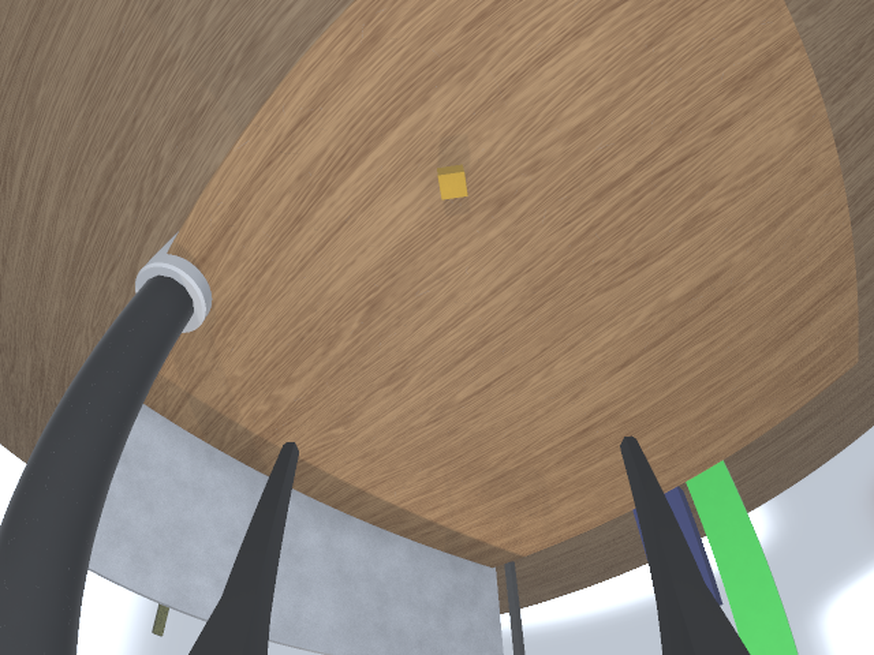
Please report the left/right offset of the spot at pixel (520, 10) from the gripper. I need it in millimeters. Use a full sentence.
Laterally, the spot at pixel (520, 10) lies away from the gripper tips by 56 millimetres right.
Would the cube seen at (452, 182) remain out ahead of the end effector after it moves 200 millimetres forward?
yes
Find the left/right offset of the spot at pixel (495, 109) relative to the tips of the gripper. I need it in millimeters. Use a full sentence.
To be in line with the spot at pixel (495, 109), the fingertips should slide 39 millimetres right.
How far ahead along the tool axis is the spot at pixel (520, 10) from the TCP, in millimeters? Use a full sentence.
The remaining forward travel before the fingers are even with the spot at pixel (520, 10) is 285 millimetres.
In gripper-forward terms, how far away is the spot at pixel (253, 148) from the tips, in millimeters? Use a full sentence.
Looking down the gripper's axis, the fingertips are behind the spot at pixel (253, 148) by 278 millimetres.
